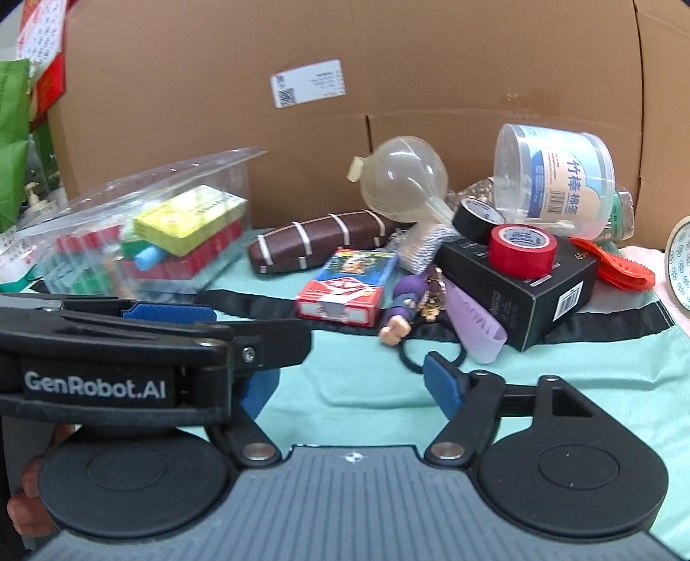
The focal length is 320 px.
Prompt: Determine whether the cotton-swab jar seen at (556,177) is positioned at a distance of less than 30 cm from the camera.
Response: Yes.

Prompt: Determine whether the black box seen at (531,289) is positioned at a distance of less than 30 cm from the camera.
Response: Yes.

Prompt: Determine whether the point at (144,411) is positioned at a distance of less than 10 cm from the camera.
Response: Yes.

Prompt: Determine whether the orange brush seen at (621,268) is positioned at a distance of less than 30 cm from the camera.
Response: Yes.

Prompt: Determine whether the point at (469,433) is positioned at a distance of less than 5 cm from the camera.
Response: No.

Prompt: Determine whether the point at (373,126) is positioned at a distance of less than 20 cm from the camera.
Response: No.

